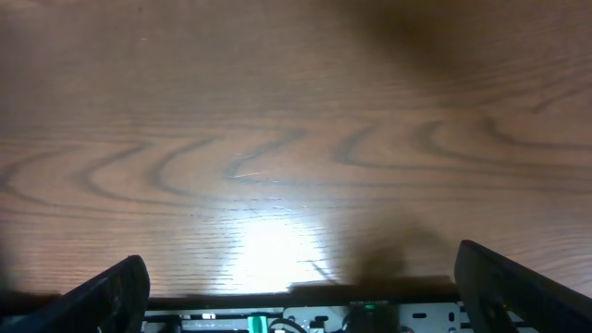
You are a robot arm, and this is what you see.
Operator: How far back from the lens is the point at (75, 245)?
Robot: Around 394 millimetres.
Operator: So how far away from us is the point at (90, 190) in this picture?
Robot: Around 387 millimetres.
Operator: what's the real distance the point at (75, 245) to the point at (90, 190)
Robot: Around 79 millimetres.
